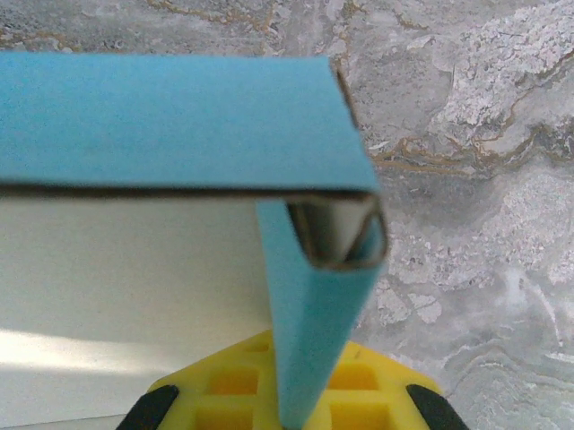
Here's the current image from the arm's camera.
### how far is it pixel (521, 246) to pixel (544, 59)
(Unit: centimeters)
10.1 centimeters

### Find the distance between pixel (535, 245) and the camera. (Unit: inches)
6.7 inches

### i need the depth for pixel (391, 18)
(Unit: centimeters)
17.0 centimeters

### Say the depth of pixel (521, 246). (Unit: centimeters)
16.8 centimeters

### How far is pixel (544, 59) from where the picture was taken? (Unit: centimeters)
18.3 centimeters

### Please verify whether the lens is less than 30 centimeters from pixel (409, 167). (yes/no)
Yes

